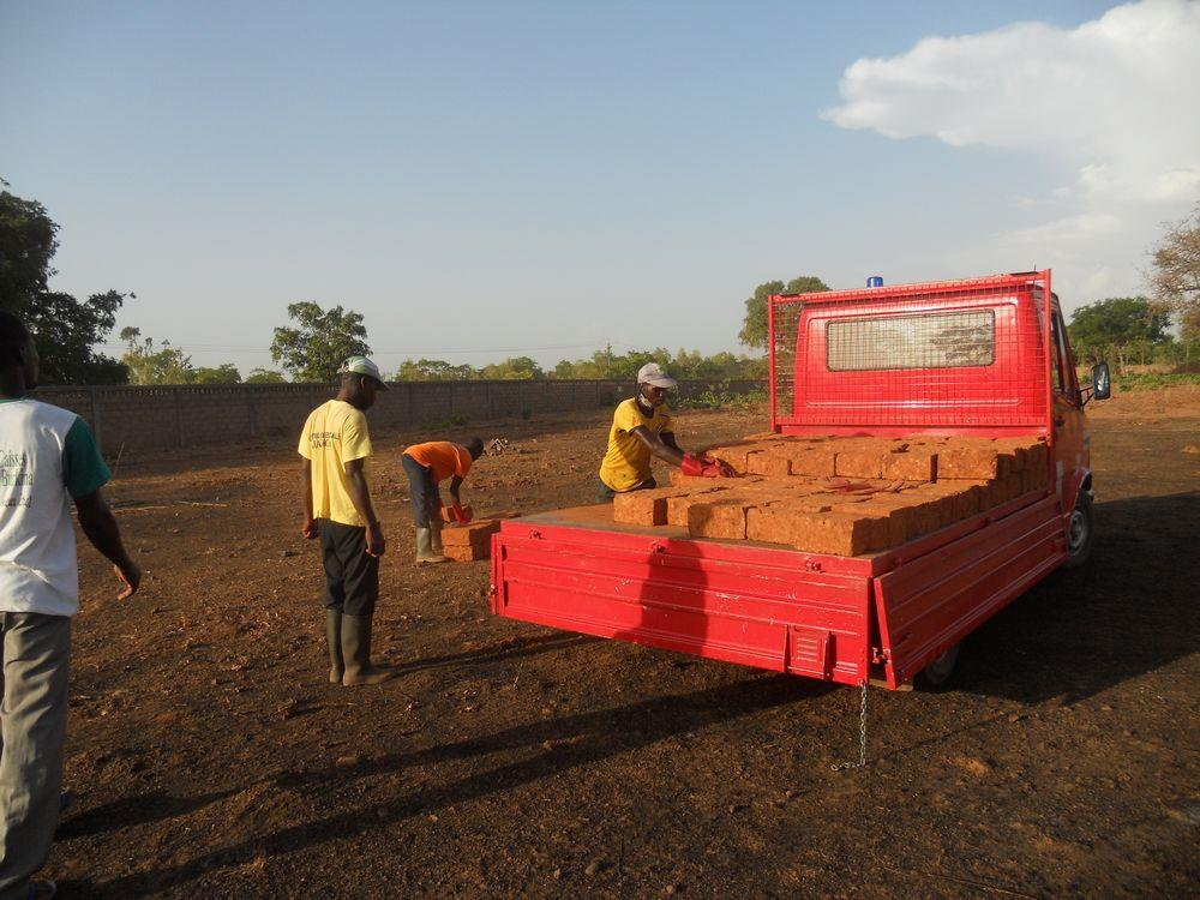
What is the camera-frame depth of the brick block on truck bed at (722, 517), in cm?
378.5
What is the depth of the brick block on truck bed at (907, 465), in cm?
456.2
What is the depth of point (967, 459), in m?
4.367
